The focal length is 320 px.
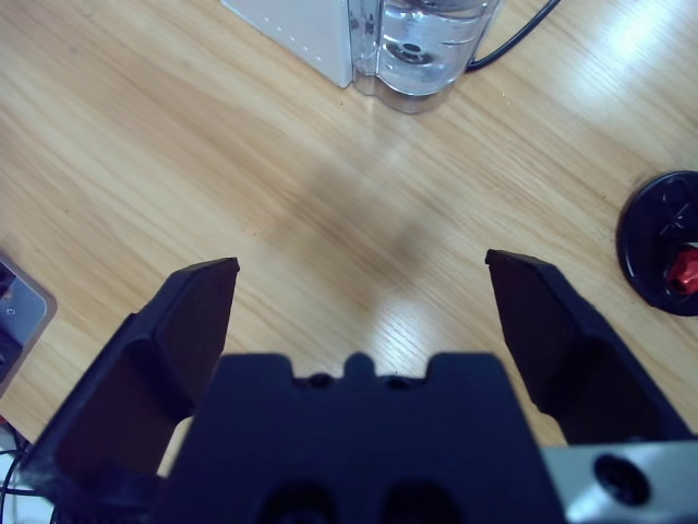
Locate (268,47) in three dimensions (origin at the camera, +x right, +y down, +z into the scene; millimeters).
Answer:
(-70, -180, 253)

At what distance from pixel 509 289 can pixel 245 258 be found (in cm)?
20.1

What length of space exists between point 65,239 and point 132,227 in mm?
56

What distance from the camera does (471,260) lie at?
0.248 meters

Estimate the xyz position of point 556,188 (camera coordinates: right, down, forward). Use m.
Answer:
(0.152, -0.068, 0.248)

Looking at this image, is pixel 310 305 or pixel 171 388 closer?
pixel 171 388

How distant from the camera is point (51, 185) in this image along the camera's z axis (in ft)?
0.836

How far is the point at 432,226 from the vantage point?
24.9 cm

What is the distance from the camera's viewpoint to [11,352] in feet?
0.792

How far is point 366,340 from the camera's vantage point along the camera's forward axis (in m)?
0.249

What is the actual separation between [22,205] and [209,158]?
161mm

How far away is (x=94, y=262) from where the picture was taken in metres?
0.253

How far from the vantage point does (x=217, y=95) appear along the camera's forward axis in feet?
0.831

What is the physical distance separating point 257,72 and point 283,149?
6.4 cm

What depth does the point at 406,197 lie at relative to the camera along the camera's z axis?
0.250m

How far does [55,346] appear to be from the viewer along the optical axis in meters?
0.253

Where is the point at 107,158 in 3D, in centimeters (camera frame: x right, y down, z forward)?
(-19.9, -9.4, 25.4)

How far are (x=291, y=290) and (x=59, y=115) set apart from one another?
23.9 centimetres

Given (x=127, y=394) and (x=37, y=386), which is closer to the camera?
(x=127, y=394)

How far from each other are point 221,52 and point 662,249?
0.366 metres
